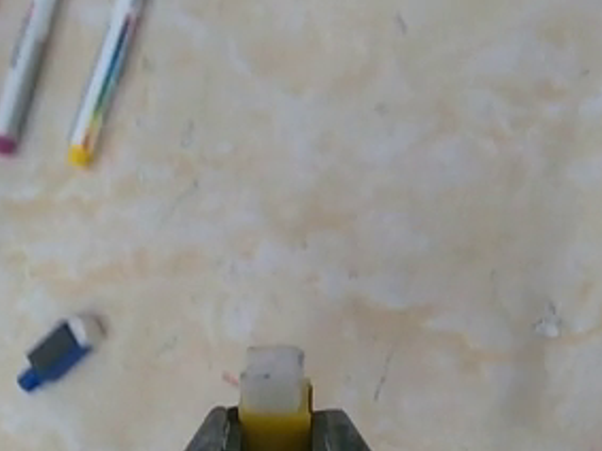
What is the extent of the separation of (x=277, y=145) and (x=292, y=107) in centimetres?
1.5

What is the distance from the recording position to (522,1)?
28.7 cm

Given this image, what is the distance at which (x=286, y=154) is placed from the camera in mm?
311

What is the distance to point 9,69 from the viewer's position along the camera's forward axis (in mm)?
375

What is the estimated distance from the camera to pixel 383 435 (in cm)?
27.2

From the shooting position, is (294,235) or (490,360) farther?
(294,235)

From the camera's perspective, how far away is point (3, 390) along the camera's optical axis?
13.41 inches

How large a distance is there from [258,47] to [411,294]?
0.114m

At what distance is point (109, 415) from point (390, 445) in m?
0.114

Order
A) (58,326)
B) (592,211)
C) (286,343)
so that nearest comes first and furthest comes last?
(592,211) < (286,343) < (58,326)

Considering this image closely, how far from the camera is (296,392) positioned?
140mm

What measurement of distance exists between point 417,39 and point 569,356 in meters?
0.121

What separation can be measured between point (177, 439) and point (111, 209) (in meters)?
0.097

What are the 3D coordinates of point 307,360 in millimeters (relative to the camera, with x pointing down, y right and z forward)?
(47, 2, 289)

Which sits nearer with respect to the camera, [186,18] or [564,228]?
[564,228]

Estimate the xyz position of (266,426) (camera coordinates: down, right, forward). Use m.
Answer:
(0.034, -0.006, 0.139)

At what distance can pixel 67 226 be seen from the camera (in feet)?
1.131

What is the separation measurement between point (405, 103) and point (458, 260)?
0.059 meters

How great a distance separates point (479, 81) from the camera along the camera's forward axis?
0.940ft

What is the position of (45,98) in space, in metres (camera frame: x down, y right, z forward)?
(-0.053, -0.109, 0.363)

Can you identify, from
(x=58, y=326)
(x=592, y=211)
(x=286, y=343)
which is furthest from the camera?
(x=58, y=326)

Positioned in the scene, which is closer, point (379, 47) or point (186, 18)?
point (379, 47)

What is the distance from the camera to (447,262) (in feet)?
0.908
